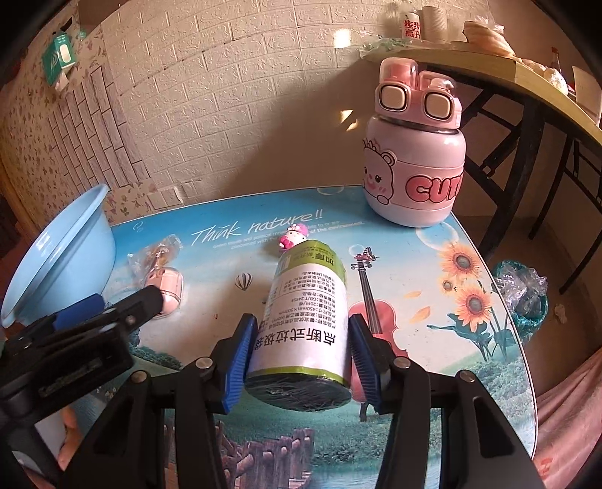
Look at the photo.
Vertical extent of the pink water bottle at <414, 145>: 5.8 inches.
